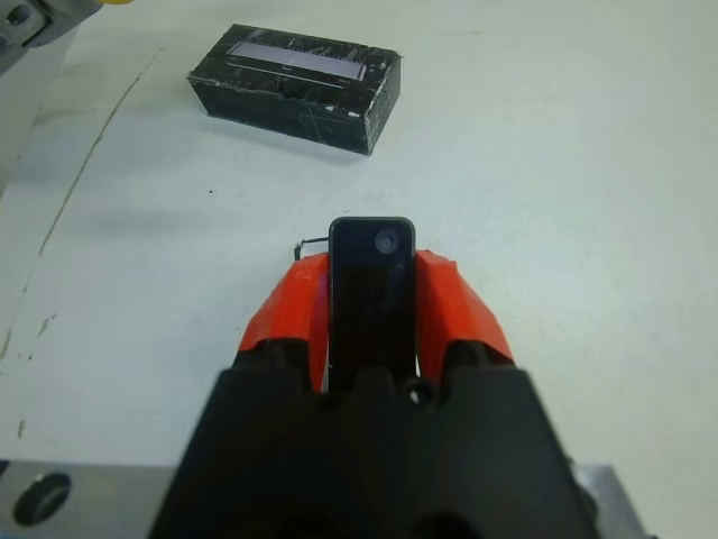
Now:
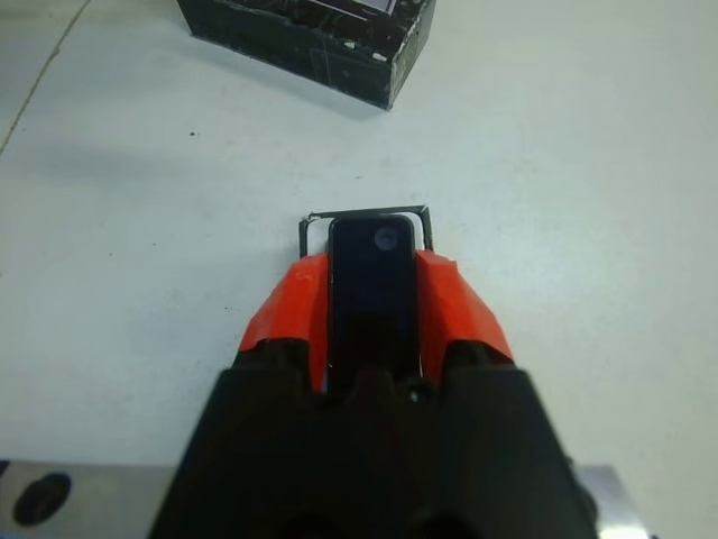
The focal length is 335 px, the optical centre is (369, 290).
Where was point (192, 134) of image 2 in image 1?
[210, 192]
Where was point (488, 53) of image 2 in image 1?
[453, 99]
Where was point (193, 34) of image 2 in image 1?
[209, 114]
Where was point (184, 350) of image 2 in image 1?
[202, 368]
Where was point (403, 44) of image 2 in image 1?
[372, 102]
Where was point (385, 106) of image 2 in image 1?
[366, 152]
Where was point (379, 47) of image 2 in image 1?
[353, 107]
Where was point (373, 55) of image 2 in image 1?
[348, 113]
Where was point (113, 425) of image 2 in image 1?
[142, 436]
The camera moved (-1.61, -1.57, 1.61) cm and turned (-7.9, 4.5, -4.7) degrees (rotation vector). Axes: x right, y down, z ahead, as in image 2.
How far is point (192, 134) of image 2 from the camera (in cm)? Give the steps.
In image 1: (210, 192)
Lens distortion: small
With the camera's turn undone = (210, 192) rotated by (7.9, -4.5, 4.7) degrees = (178, 118)
Parallax in y = 118 - 134 = -16 px
Pixels from centre = 118 - 290 = -172 px
Depth = (focal length * move down - pixels from centre * move ahead) / parallax = (335 * (-1.57) - (-172) * 1.61) / (-16) = (-525.95 - (-276.92)) / (-16) = -249.03 / (-16) = 15.6 cm
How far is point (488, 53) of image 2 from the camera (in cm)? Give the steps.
In image 1: (453, 99)
Lens distortion: small
With the camera's turn undone = (453, 99) rotated by (7.9, -4.5, 4.7) degrees = (450, 44)
Parallax in x = 450 - 488 = -38 px
Pixels from centre = 450 - 369 = 81 px
Depth = (focal length * move right - pixels from centre * move ahead) / parallax = (335 * (-1.61) - 81 * 1.61) / (-38) = (-539.35 - 130.41) / (-38) = -669.76 / (-38) = 17.6 cm
